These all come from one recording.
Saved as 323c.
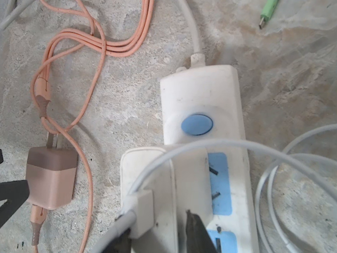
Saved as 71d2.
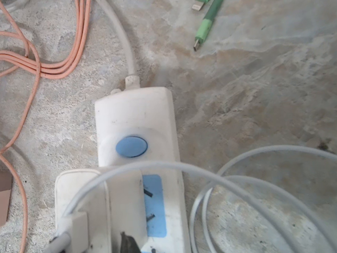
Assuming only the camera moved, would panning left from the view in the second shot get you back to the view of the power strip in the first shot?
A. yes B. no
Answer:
A. yes
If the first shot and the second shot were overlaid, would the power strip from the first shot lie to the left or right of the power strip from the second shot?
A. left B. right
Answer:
B. right
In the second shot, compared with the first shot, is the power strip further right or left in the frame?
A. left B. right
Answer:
A. left
